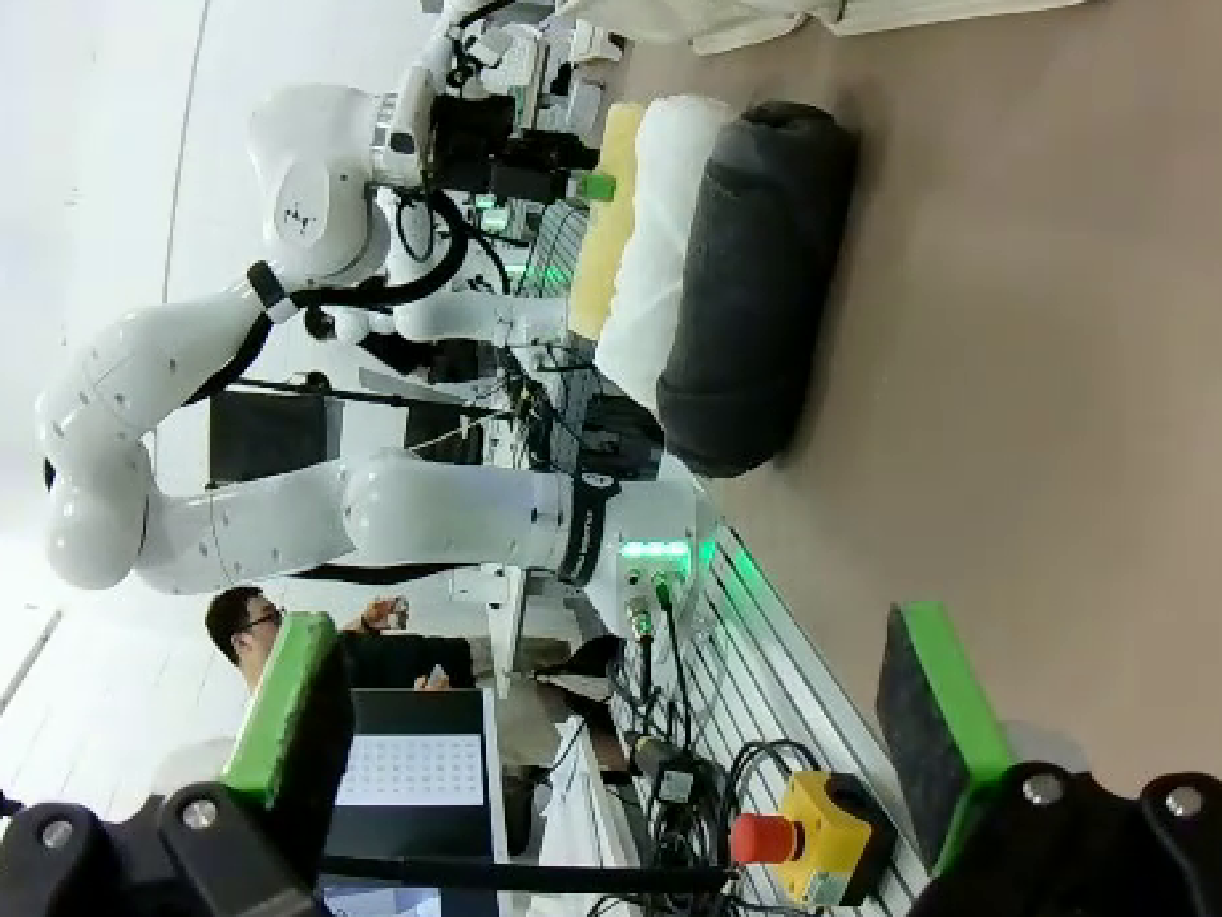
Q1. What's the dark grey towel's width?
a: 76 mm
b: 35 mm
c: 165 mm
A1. a: 76 mm

